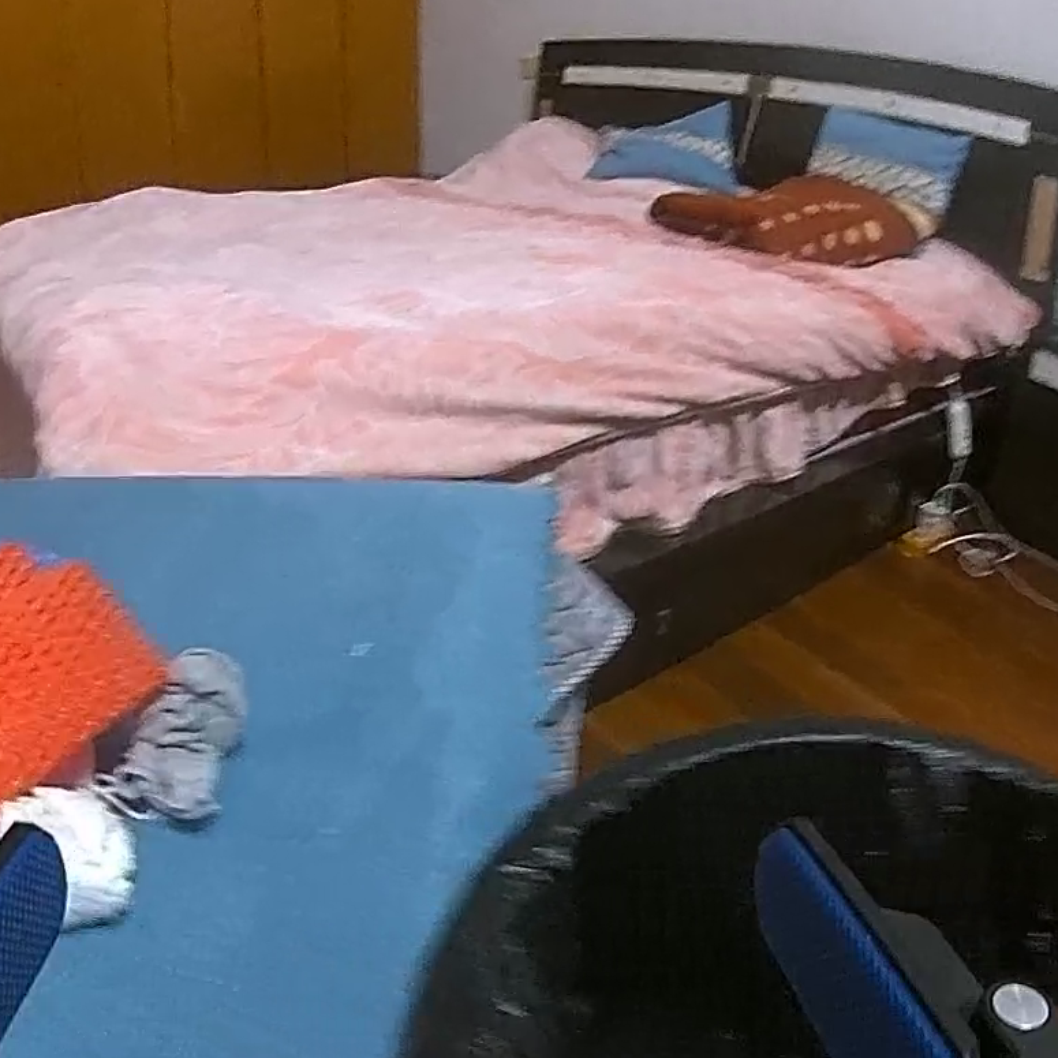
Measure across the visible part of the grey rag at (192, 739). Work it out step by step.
Physical size ~ 7.5 cm
Edges: (142, 816), (239, 667)
Size in pixels = sqrt((239 - 142)**2 + (816 - 667)**2) = 178 px
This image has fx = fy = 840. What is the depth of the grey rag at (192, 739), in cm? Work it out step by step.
Distance = focal length * physical size / size in pixels = 840 * 7.5 / 178 = 35.4 cm
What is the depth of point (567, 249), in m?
1.262
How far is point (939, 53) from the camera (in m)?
1.445
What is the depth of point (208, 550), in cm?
50.5
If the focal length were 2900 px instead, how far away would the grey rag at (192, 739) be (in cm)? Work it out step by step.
Distance = focal length * physical size / size in pixels = 2900 * 7.5 / 178 = 122.2 cm
